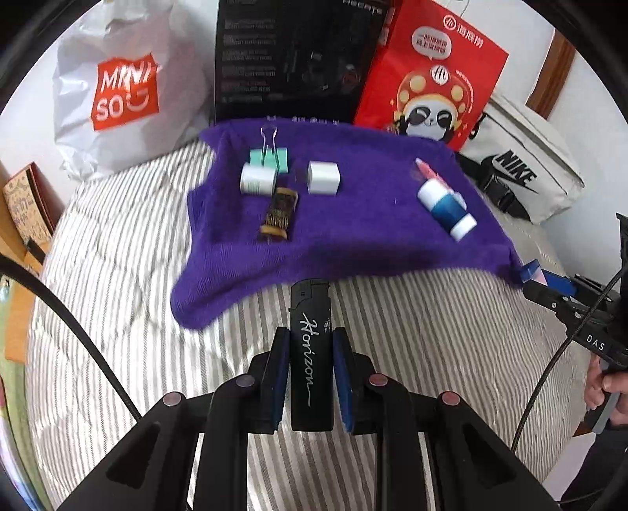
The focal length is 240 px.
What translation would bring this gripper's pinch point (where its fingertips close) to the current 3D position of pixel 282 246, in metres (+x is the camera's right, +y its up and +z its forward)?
(-0.018, 0.053, 0.032)

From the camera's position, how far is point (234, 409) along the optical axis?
6.4cm

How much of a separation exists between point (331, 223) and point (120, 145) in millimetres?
270

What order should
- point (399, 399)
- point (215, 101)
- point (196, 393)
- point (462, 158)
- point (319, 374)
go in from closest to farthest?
point (399, 399) → point (319, 374) → point (196, 393) → point (215, 101) → point (462, 158)

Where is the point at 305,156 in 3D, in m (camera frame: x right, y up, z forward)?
(-0.006, 0.145, 0.275)

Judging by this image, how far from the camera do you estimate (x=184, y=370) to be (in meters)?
0.144

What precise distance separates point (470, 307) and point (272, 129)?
12.07 inches

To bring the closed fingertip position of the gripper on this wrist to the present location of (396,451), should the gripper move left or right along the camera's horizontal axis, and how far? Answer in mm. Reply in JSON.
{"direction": "right", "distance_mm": 23}

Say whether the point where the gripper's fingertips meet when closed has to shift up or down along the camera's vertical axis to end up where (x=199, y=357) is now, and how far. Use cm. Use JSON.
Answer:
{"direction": "down", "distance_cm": 2.5}

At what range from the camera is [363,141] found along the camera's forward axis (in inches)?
11.54

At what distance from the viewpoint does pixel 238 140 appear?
23.9cm

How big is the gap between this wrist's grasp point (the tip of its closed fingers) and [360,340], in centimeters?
6.2

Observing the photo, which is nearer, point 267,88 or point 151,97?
point 151,97

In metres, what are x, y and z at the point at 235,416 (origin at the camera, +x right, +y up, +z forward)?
(-0.022, -0.043, 0.061)

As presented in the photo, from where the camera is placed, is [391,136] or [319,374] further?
[391,136]

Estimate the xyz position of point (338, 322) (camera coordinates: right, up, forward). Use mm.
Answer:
(22, -38, 181)

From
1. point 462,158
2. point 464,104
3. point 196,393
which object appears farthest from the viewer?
point 462,158

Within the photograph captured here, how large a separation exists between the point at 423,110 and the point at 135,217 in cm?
41.7

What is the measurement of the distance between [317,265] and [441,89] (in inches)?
13.70

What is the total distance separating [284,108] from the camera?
279 millimetres

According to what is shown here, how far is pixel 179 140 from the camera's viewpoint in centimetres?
25.2

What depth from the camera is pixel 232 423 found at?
5.8 cm

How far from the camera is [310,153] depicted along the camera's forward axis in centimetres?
27.9

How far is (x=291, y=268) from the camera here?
17.3cm

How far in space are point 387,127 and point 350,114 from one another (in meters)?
0.062

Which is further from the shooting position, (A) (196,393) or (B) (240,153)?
(B) (240,153)

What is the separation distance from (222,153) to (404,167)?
24.6 centimetres
